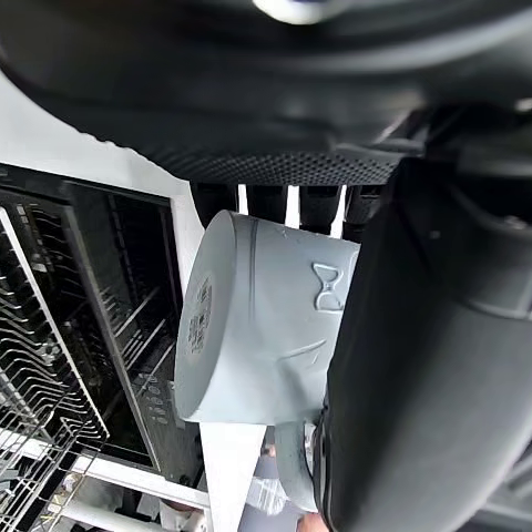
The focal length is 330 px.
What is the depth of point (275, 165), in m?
0.080
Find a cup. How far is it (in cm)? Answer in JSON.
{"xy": [262, 323], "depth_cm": 9.2}
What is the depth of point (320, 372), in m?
0.095
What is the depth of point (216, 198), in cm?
12.7
